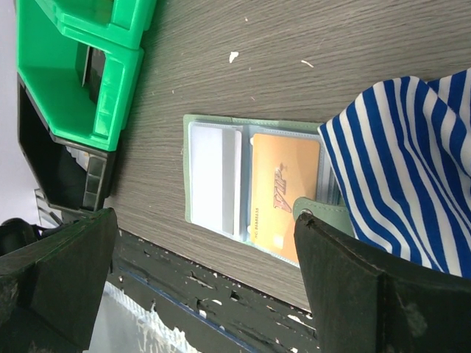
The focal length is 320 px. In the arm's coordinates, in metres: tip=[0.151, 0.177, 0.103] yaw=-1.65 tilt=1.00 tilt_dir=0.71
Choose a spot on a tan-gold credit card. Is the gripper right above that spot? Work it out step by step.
Tan-gold credit card: pixel (284, 169)
Going straight down, the gripper lands at: (303, 187)
Offset right in the picture ≈ -0.015 m
Offset up in the picture ≈ 0.009 m
Picture right, in the arm's axes = (cos(yaw), sin(yaw)) = (cos(-1.65), sin(-1.65)) = (-0.079, -0.997)
Picture up, in the arm's axes = (-sin(yaw), cos(yaw)) = (0.997, -0.079)
Move = offset right × picture right + offset up × picture up = -0.015 × (-0.079, -0.997) + 0.009 × (0.997, -0.079) = (0.010, 0.014) m
Target = tip + move = (0.151, 0.177) + (0.010, 0.014) = (0.161, 0.191) m
Length of the move = √(0.010² + 0.014²) = 0.017 m
Lined up (within 0.02 m)? 0.017 < 0.02, so yes
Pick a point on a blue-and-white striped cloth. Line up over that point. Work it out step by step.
Blue-and-white striped cloth: pixel (425, 141)
Going straight down, the gripper lands at: (303, 187)
Offset right in the picture ≈ 0.064 m
Offset up in the picture ≈ 0.035 m
Picture right, in the arm's axes = (cos(yaw), sin(yaw)) = (cos(-1.65), sin(-1.65)) = (-0.079, -0.997)
Picture up, in the arm's axes = (-sin(yaw), cos(yaw)) = (0.997, -0.079)
Move = offset right × picture right + offset up × picture up = 0.064 × (-0.079, -0.997) + 0.035 × (0.997, -0.079) = (0.030, -0.067) m
Target = tip + move = (0.151, 0.177) + (0.030, -0.067) = (0.181, 0.110) m
Length of the move = √(0.030² + (-0.067)²) = 0.073 m
Already lined up (within 0.02 m)? 0.073 ≥ 0.02, so no
